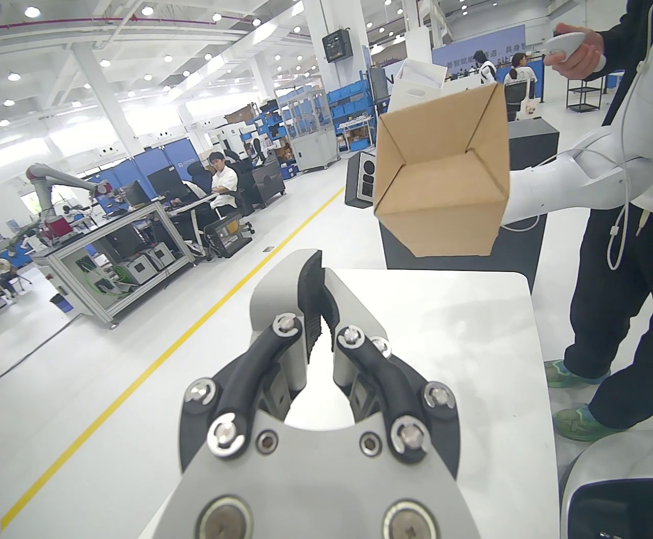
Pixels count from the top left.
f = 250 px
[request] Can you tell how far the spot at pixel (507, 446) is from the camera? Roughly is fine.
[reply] ~347 mm.
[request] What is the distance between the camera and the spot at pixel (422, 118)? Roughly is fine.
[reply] ~164 mm.
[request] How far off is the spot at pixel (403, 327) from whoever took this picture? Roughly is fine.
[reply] ~601 mm.
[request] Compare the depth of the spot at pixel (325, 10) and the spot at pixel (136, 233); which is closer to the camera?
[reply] The spot at pixel (136, 233).
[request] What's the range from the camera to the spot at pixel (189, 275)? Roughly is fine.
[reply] ~3024 mm.
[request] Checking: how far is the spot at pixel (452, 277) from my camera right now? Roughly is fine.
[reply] ~687 mm.
